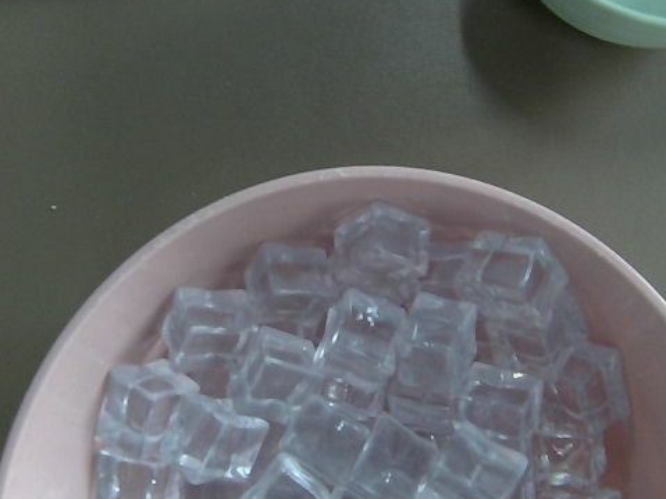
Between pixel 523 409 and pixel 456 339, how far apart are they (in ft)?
0.103

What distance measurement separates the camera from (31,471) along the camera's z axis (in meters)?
0.198

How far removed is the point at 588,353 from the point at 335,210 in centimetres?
9.2

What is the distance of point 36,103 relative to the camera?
29.5cm

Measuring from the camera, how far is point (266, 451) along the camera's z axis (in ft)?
0.699

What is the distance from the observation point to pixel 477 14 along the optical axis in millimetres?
292

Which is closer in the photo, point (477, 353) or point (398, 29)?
point (477, 353)

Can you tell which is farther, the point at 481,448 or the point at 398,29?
the point at 398,29

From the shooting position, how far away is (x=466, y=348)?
20.8 cm

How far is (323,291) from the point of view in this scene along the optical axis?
0.700ft

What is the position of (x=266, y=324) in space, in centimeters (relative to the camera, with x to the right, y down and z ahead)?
(-2.2, 2.5, 21.6)

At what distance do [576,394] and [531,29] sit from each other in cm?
17.0

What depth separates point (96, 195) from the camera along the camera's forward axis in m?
0.287

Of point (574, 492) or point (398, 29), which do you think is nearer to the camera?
point (574, 492)

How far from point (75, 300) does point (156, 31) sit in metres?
0.127

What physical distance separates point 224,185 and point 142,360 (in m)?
0.095

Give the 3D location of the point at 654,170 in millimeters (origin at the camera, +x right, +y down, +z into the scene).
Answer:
(140, -35, 276)

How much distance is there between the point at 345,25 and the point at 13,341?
20.1 cm

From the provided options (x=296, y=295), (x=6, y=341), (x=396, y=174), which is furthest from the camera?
(x=6, y=341)

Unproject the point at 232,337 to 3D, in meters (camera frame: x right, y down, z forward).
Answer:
(-0.033, 0.029, 0.216)

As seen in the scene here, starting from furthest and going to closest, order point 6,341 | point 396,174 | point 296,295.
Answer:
point 6,341 → point 296,295 → point 396,174

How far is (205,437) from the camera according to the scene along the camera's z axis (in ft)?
0.697

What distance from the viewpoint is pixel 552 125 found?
0.282 metres
